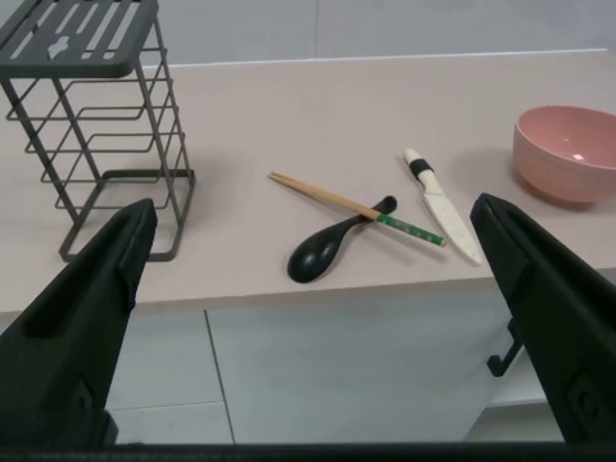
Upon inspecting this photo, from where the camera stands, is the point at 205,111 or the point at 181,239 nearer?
the point at 181,239

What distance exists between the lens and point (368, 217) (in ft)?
1.46

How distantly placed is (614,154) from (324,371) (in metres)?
0.44

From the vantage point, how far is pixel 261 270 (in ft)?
1.35

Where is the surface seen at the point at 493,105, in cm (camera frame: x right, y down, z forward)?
(30.2, -20.5, 70.7)

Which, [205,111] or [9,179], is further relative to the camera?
[205,111]

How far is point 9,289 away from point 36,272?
2.7cm

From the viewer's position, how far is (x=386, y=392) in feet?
1.87

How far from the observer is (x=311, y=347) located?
0.47 metres

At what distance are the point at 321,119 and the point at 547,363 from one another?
595 mm

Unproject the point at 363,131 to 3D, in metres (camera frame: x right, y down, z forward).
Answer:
(0.081, -0.147, 0.632)

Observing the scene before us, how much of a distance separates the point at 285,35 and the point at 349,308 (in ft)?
1.98

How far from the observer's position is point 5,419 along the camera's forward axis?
0.06 meters

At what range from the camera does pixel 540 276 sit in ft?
0.33

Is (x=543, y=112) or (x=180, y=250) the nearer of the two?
(x=180, y=250)

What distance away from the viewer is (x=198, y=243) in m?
0.44

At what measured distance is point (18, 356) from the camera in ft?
0.24

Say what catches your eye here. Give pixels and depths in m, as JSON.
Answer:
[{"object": "spoon", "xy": [326, 247], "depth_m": 0.404}]
